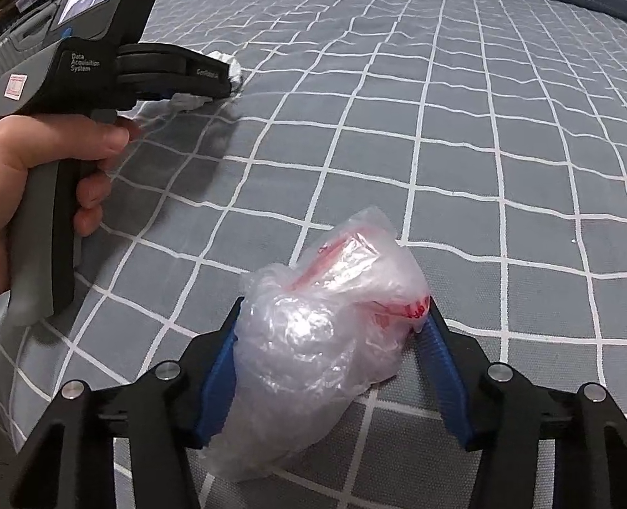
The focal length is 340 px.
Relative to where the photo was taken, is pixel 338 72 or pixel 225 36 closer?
pixel 338 72

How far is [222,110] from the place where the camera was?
23.6 centimetres

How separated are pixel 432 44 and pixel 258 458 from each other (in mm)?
343

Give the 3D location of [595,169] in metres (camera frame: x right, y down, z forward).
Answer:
(0.178, -0.050, 0.157)

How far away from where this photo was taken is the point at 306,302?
0.086 meters

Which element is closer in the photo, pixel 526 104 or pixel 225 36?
pixel 526 104

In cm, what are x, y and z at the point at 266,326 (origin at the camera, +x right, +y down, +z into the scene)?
(-1.2, 1.8, 8.5)

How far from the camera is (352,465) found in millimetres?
102

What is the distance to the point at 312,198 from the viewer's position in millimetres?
178

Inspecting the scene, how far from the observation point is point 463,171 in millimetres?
171

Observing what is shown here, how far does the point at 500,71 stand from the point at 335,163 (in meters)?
0.184

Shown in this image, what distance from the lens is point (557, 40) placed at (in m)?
0.282

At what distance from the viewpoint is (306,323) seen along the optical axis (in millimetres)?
84

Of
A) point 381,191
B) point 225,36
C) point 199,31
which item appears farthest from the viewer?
point 199,31

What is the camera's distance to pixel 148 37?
1.382 ft

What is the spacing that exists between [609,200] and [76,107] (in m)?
0.286

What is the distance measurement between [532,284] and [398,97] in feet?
0.513
